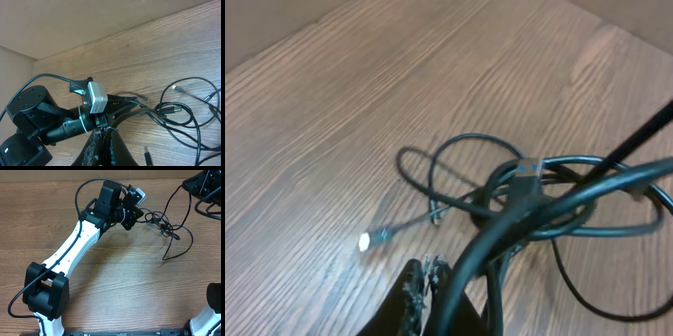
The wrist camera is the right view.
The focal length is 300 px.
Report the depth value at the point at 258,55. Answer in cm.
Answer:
38.1 centimetres.
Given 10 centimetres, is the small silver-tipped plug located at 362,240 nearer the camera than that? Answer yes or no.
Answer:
No.
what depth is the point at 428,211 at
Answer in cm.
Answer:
33.0 centimetres.
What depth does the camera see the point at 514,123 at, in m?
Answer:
0.432 metres.
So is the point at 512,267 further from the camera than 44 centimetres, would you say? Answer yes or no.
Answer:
No.
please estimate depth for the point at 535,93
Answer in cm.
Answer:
47.8 centimetres.
